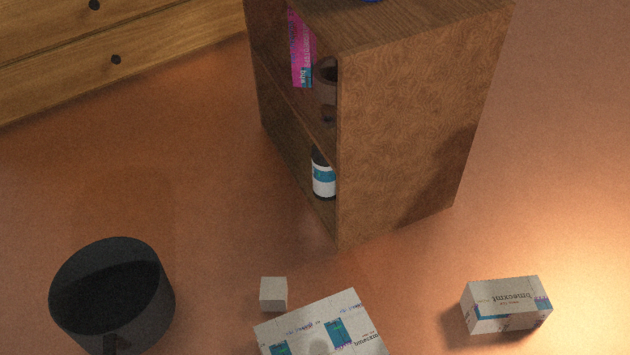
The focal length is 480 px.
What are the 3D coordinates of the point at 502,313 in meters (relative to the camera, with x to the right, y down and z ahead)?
(0.321, 0.232, 0.837)

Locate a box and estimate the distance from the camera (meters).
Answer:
(324,346), 0.825 meters

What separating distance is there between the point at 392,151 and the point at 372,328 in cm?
31.1

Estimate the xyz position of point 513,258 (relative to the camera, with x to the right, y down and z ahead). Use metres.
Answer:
(0.403, 0.164, 0.996)

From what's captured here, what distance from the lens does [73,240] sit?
3.439ft

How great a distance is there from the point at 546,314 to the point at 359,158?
0.427 metres

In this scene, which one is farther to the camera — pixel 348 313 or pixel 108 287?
pixel 108 287

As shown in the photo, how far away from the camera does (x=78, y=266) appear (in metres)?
0.906

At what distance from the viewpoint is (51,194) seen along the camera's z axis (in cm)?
113.7

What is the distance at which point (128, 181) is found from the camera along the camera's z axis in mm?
1160

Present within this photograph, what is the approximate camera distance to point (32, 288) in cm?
97.2

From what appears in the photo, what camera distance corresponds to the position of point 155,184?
1151mm

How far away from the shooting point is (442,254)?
100.4 cm

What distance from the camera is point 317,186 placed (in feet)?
3.466

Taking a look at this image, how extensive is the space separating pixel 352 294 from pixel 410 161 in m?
0.266

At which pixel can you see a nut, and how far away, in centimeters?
(326, 119), 91.0 centimeters

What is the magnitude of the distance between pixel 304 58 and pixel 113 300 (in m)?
0.606

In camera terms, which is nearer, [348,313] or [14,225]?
[348,313]
